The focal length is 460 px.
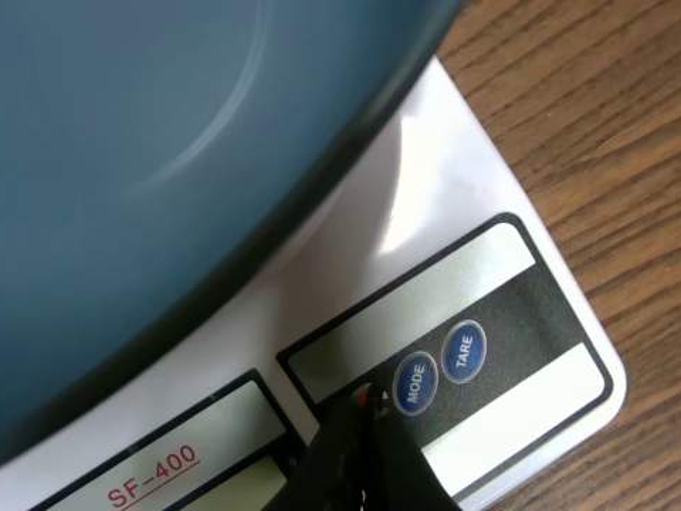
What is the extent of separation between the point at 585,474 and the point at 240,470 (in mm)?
96

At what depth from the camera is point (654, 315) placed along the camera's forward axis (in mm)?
129

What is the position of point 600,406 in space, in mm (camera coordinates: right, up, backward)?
(67, -39, -114)

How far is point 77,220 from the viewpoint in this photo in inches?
4.45

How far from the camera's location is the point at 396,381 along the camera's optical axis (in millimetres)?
112

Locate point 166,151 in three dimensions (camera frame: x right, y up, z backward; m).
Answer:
(-0.042, 0.025, -0.114)

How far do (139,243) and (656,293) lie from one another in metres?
0.141

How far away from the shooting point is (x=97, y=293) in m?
0.106

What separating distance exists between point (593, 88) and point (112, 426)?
16.1 cm

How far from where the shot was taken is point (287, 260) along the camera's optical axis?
11.2cm

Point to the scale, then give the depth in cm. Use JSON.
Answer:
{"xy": [483, 200], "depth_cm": 11.2}

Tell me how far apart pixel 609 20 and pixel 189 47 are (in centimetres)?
12.4

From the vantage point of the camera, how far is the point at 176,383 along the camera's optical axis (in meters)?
0.111

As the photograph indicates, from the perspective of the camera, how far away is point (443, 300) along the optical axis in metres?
0.111

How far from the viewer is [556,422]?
113 mm
